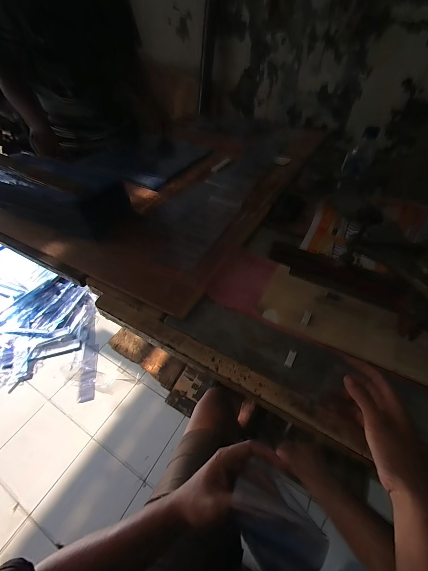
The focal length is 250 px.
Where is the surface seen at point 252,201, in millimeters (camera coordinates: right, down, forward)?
(118, -254, 771)

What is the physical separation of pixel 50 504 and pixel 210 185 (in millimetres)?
1381

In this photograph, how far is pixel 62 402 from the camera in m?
1.25

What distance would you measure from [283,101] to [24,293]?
2060mm

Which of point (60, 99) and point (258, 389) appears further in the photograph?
point (60, 99)

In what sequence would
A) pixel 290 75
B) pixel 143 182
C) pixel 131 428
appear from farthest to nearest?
pixel 290 75 → pixel 131 428 → pixel 143 182

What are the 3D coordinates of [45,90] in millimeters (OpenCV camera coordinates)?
(-651, -753, 979)

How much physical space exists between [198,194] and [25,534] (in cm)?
140.7

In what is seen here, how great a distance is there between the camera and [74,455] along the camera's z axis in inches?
43.52

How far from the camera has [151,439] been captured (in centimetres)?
113.7

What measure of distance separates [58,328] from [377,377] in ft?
5.41

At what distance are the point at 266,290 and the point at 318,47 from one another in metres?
1.53

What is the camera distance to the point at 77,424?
3.886ft

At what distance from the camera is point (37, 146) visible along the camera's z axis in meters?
0.87

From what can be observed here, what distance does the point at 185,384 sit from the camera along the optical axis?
1300 mm

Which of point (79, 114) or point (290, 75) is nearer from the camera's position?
point (79, 114)

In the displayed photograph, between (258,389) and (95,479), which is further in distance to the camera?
(95,479)

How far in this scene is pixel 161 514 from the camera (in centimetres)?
32.8

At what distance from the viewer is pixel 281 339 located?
0.47 meters

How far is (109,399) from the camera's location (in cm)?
127.1

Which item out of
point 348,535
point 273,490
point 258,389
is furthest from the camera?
point 348,535

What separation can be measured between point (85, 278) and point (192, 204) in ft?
1.22

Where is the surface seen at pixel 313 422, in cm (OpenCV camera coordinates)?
(15.1, 20.8, 38.5)
